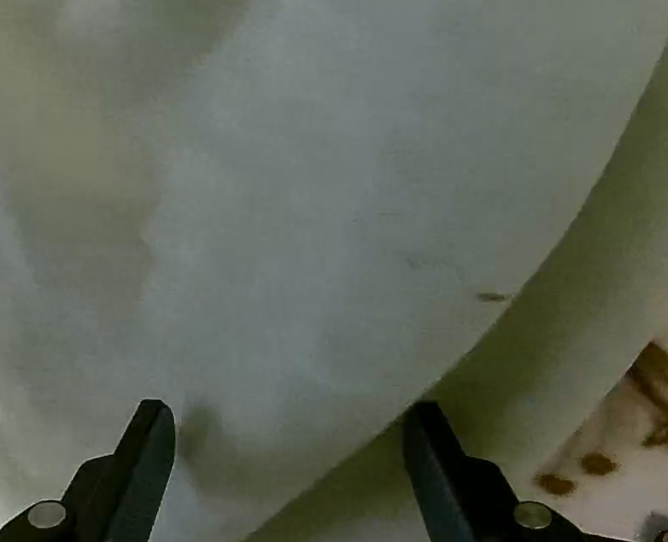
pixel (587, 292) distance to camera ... 10.5 cm
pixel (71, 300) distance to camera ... 12.5 cm
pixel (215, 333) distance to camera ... 11.8 cm
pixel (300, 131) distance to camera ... 10.6 cm
